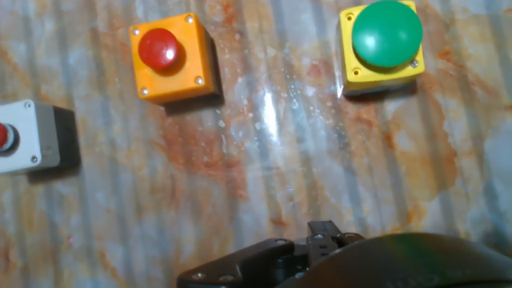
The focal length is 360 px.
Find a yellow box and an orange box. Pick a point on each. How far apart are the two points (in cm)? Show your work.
Yellow box: at (365, 79), depth ≈ 34.1 cm
Orange box: at (186, 80), depth ≈ 36.6 cm
Offset across the image ≈ 17.4 cm
Depth offset = 36.6 − 34.1 = 2.5 cm
Distance = √(offset across the image² + depth offset²) = √(17.4² + 2.5²) = 17.6 cm
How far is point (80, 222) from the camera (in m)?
0.441
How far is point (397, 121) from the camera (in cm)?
39.8
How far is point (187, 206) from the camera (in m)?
0.424
